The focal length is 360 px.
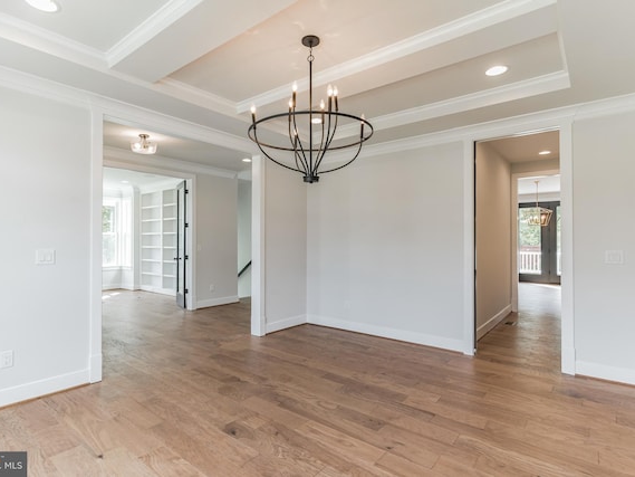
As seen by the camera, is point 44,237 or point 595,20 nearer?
point 595,20

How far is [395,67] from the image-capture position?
275cm

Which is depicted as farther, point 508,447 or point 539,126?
point 539,126

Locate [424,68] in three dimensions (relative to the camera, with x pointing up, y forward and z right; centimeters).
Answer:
(127, 274, 80)

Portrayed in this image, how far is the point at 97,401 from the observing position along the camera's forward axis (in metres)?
2.84

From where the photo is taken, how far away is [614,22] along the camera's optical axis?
2155 millimetres

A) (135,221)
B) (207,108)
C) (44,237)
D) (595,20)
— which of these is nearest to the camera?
(595,20)

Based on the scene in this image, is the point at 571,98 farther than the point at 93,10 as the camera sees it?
Yes

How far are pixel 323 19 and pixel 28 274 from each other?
295cm

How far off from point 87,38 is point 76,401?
108 inches

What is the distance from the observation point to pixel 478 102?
3521 mm

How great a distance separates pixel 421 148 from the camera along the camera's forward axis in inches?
178

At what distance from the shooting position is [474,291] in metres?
4.18

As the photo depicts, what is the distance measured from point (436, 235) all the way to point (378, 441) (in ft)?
8.84

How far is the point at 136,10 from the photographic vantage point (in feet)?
7.16

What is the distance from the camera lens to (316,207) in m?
5.56

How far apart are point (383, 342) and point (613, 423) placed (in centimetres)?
237

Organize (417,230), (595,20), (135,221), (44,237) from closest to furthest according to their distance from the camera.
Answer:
1. (595,20)
2. (44,237)
3. (417,230)
4. (135,221)

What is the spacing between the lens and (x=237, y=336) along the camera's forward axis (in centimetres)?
484

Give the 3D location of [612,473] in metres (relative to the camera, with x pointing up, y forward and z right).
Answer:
(-1.32, 2.09, 1.66)

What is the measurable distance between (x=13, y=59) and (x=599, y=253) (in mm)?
5121

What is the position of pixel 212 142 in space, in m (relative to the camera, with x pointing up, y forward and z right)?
(1.13, 4.22, -1.24)

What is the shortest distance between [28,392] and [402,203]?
167 inches
